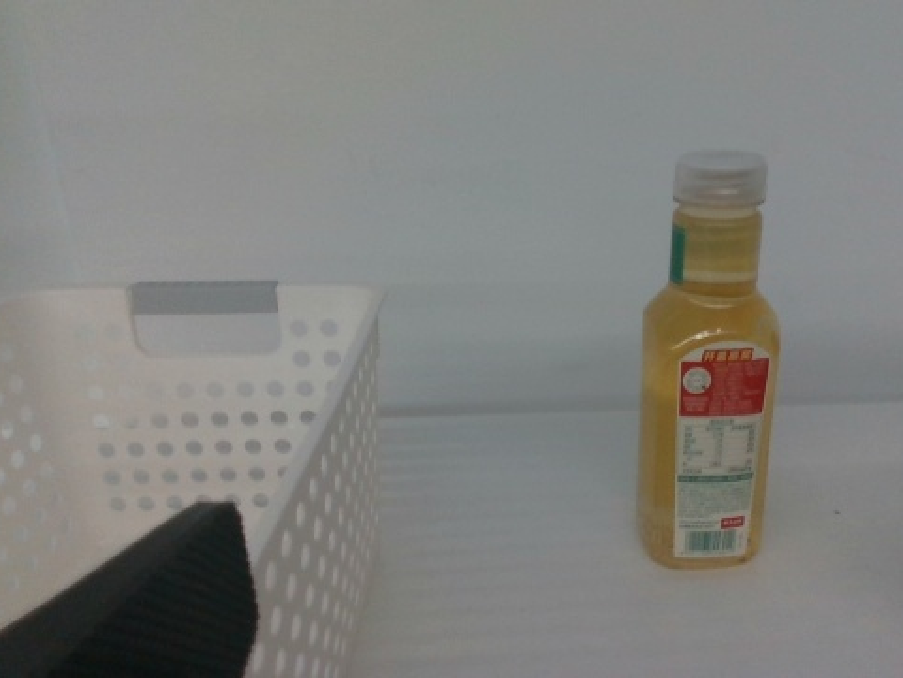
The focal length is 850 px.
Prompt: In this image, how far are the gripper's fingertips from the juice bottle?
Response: 274 mm

